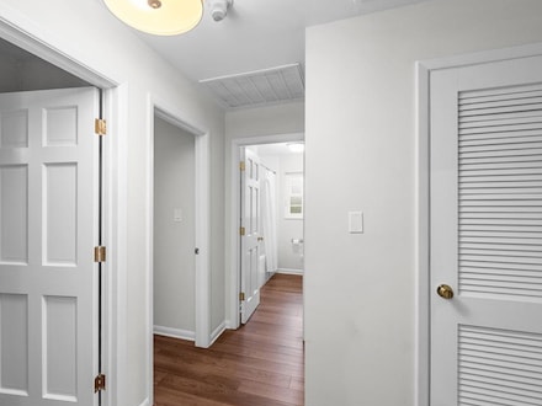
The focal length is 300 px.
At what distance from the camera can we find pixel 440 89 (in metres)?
1.64

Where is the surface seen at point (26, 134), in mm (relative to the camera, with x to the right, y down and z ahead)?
(-1426, -397, 1570)

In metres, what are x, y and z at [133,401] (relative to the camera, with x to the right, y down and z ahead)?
(-0.85, 1.22, 1.67)

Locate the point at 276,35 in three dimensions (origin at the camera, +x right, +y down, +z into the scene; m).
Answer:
(0.02, -1.05, 1.90)

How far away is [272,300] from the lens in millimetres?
4368

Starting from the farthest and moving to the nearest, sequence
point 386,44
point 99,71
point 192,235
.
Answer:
point 192,235 → point 386,44 → point 99,71

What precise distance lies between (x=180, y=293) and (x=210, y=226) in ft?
2.58

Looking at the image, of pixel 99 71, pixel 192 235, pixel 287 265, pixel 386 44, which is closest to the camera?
pixel 99 71

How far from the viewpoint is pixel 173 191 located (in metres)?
2.94

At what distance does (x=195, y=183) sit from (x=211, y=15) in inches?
58.5

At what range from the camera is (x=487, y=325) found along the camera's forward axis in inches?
61.4

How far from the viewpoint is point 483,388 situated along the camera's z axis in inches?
61.5

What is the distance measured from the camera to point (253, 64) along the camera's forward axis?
2259 millimetres

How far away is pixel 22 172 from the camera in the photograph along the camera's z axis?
1.56 m

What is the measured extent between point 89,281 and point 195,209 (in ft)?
4.47

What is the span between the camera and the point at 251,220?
369 centimetres

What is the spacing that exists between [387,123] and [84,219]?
1741 mm

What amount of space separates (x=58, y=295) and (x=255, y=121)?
7.68ft

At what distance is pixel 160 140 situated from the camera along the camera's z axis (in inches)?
119

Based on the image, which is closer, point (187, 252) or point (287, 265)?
point (187, 252)

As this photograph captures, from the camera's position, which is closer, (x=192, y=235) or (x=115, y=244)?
(x=115, y=244)

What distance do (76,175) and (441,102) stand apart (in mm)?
1977

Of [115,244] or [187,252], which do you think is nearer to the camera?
[115,244]
